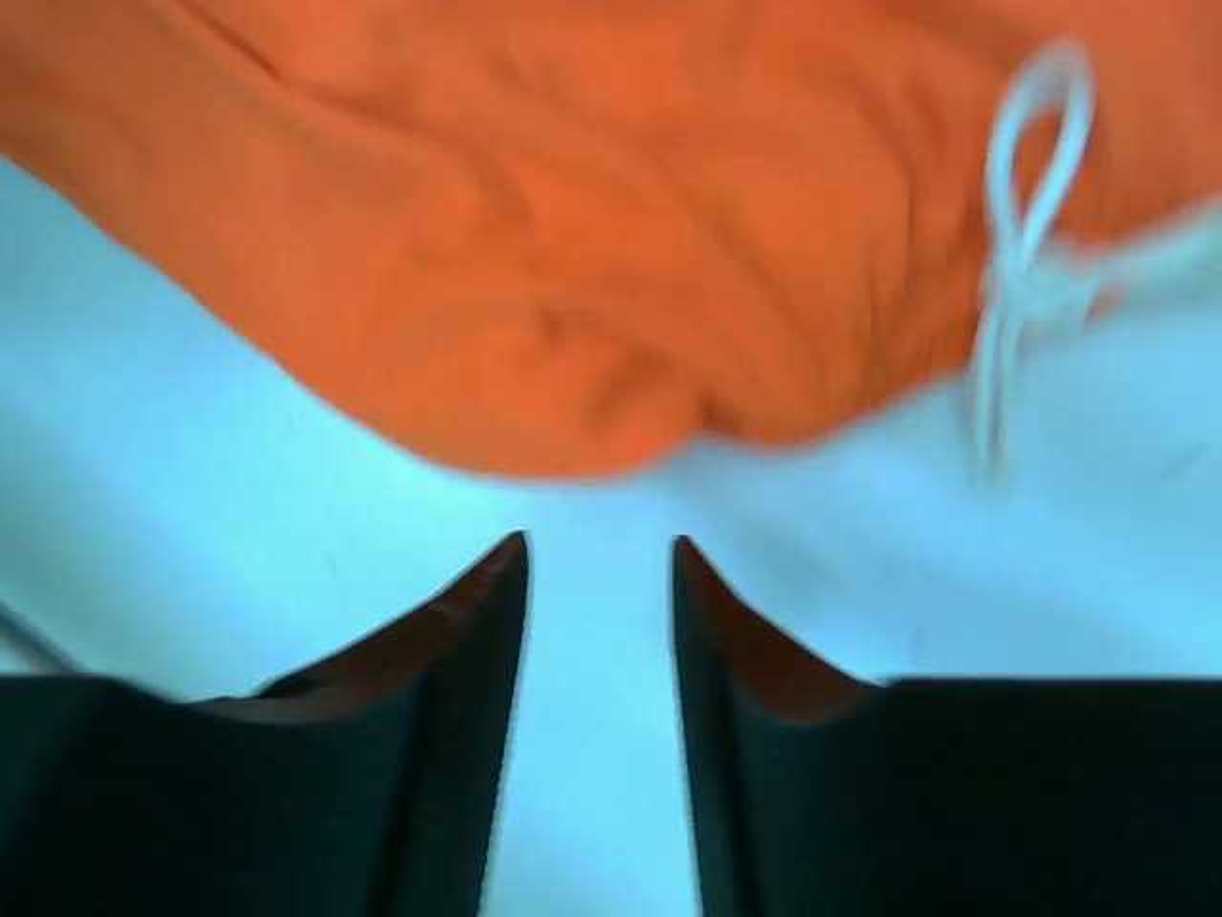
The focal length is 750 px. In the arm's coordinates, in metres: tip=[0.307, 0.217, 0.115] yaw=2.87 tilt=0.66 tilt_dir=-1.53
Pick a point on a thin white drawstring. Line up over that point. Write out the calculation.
Thin white drawstring: pixel (1041, 285)
Going straight down, the gripper lands at: (687, 435)
Error right in the image ≈ 0.103 m
Error up in the image ≈ 0.050 m
Image right, in the arm's axes = (cos(yaw), sin(yaw)) = (cos(2.87), sin(2.87)) = (-0.963, 0.268)
Image up, in the arm's axes = (-sin(yaw), cos(yaw)) = (-0.268, -0.963)
Move = error right × image right + error up × image up = 0.103 × (-0.963, 0.268) + 0.050 × (-0.268, -0.963) = (-0.113, -0.021) m
New position = tip + move = (0.307, 0.217) + (-0.113, -0.021) = (0.194, 0.196) m
Length of the move = √((-0.113)² + (-0.021)²) = 0.115 m
Lined up already (within 0.02 m)? 0.115 ≥ 0.02, so no
